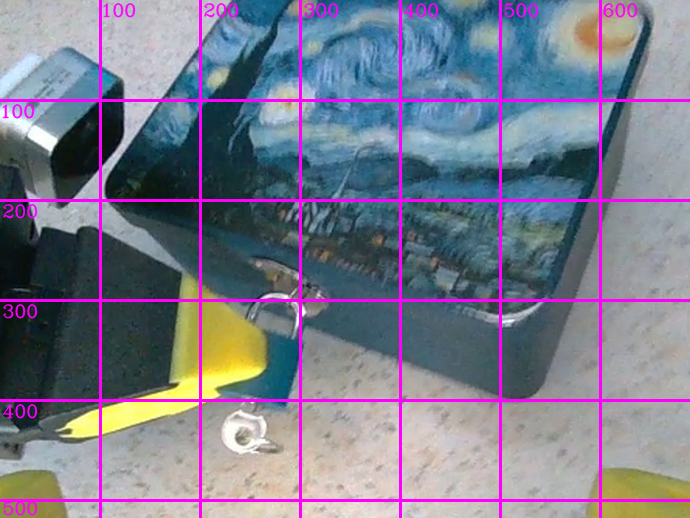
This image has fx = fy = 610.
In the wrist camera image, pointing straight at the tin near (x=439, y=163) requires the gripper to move up.
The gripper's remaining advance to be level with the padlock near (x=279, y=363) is 110 mm.
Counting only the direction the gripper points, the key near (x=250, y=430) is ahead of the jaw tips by 110 mm.
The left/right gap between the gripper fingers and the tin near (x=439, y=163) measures 38 mm right.
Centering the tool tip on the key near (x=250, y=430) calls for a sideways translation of 26 mm left.
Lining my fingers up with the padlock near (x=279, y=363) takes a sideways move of 14 mm left.
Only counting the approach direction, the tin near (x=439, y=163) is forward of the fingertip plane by 122 mm.
